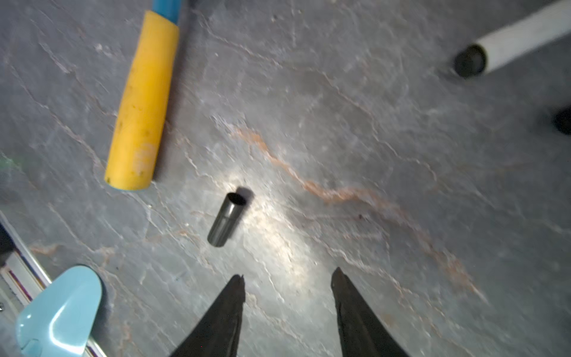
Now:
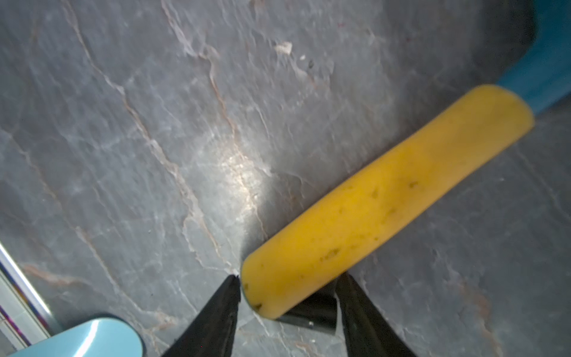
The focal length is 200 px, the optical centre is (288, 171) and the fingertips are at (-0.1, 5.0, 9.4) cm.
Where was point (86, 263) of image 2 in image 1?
[58, 228]
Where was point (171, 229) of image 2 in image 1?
[89, 178]
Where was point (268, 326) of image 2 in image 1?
[159, 225]
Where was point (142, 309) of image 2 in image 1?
[93, 250]
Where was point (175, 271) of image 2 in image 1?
[100, 208]
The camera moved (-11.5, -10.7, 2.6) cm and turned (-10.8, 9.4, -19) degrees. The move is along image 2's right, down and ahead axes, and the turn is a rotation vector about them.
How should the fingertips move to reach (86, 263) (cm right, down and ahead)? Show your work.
Same point in image 1: (58, 228)
Lens distortion: small
With the camera's turn undone = (58, 228) rotated by (10.8, -9.4, 19) degrees = (-38, 96)
Shift in y = 96 - 263 = -167 px
Pixels from centre = 96 - 171 = -75 px
Depth = (focal length * move down - pixels from centre * move ahead) / shift = (200 * (-10.7) - (-75) * 2.6) / (-167) = (-2140 - (-195)) / (-167) = -1945 / (-167) = 11.6 cm
Right of the camera ~ -11.8 cm
Down from the camera ~ 5.0 cm
Offset = (right, down, depth) - fingertips = (-11.8, 5.0, 11.6) - (-0.1, 5.0, 9.4) = (-11.7, 0.0, 2.2) cm
Between the fingers? no
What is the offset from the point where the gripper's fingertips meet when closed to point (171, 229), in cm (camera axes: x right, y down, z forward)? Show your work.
Same point in image 1: (89, 178)
Lens distortion: small
With the camera's turn undone = (89, 178) rotated by (10.8, -9.4, 19) degrees = (16, 48)
Shift in y = 48 - 229 = -181 px
Pixels from centre = 48 - 171 = -123 px
Depth = (focal length * move down - pixels from centre * move ahead) / shift = (200 * (-10.7) - (-123) * 2.6) / (-181) = (-2140 - (-319.8)) / (-181) = -1820.2 / (-181) = 10.1 cm
Right of the camera ~ -6.0 cm
Down from the camera ~ 2.7 cm
Offset = (right, down, depth) - fingertips = (-6.0, 2.7, 10.1) - (-0.1, 5.0, 9.4) = (-5.9, -2.3, 0.7) cm
Between the fingers? no
